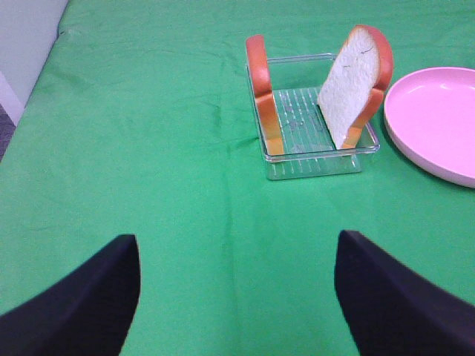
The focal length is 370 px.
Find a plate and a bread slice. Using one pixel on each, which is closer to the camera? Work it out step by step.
Plate: pixel (429, 104), depth ≈ 51.4 cm
Bread slice: pixel (350, 98), depth ≈ 43.6 cm
Compare the depths: 43.6 < 51.4
Closer: bread slice
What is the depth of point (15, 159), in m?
0.48
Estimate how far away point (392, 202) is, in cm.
42.2
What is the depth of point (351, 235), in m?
0.11
